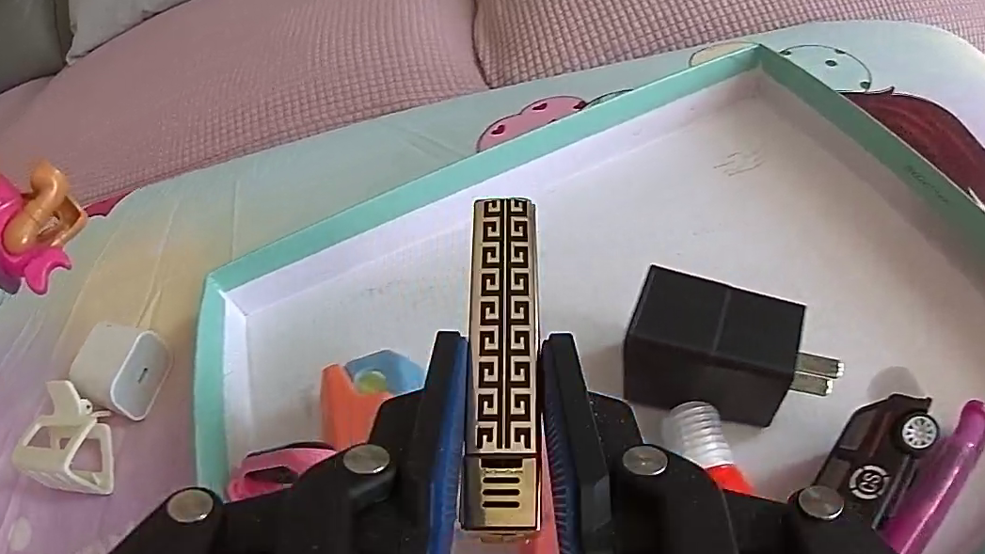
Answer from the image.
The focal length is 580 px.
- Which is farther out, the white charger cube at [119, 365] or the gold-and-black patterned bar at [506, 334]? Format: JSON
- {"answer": "white charger cube"}
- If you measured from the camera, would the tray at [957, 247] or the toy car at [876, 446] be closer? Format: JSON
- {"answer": "toy car"}
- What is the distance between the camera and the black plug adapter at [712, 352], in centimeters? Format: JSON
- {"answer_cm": 15}
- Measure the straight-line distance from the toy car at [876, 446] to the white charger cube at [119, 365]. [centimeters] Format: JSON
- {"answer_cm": 29}
